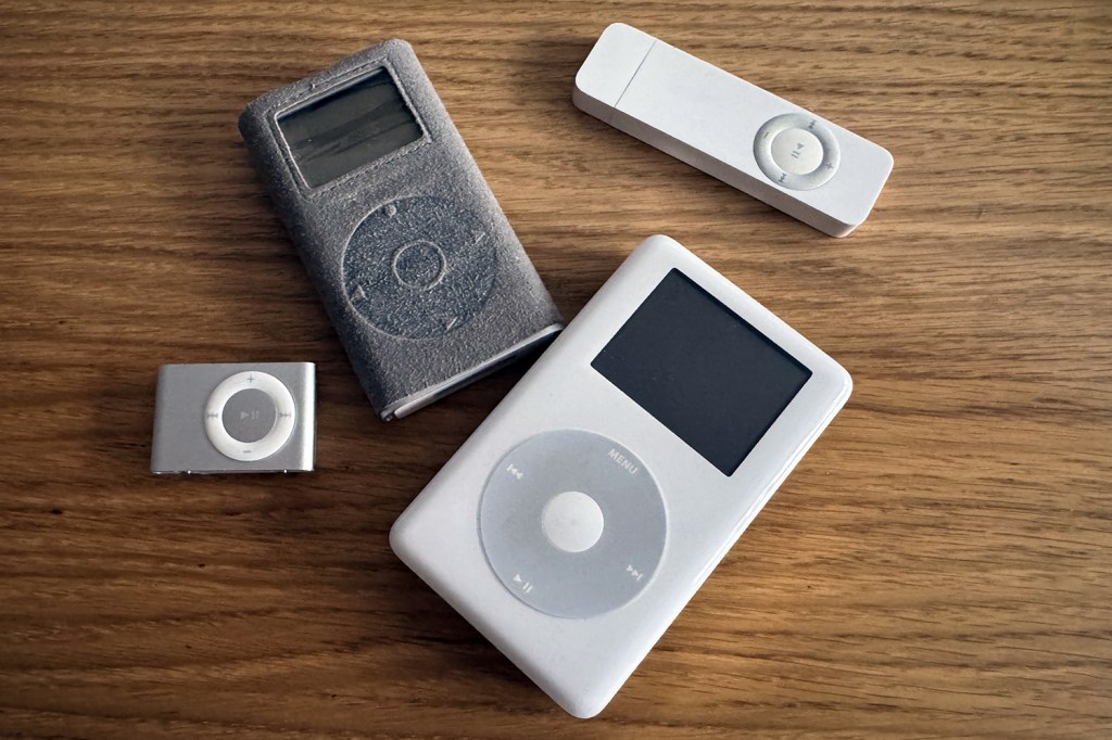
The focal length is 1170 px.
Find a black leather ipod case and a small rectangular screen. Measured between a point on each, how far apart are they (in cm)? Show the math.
Black leather ipod case: pixel (396, 229), depth ≈ 29.1 cm
Small rectangular screen: pixel (702, 370), depth ≈ 28.2 cm
Difference across the image ≈ 8.3 cm
Depth difference = 29.1 − 28.2 = 0.9 cm
Straight-line distance = √(difference across the image² + depth difference²) = √(8.3² + 0.9²) = 8.3 cm
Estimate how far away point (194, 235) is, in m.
0.303
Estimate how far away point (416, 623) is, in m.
0.284
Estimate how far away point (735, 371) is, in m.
0.282
